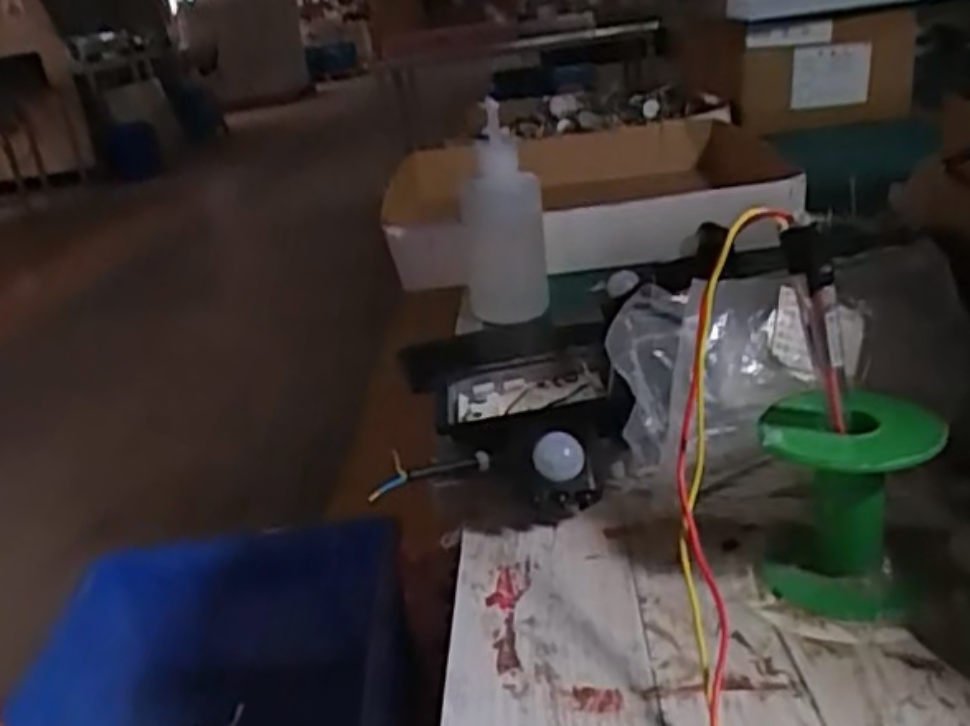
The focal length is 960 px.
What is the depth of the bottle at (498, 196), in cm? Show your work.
Edges: (491, 97), (508, 324)
Real size ~ 18.5 cm
Apparent size = sqrt((508 - 491)**2 + (324 - 97)**2) = 228 px
Depth = focal length * real size / apparent size = 960 * 18.5 / 228 = 77.9 cm
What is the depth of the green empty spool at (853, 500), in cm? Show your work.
Edges: (853, 390), (852, 619)
Real size ~ 9.2 cm
Apparent size = sqrt((853 - 852)**2 + (619 - 390)**2) = 229 px
Depth = focal length * real size / apparent size = 960 * 9.2 / 229 = 38.6 cm
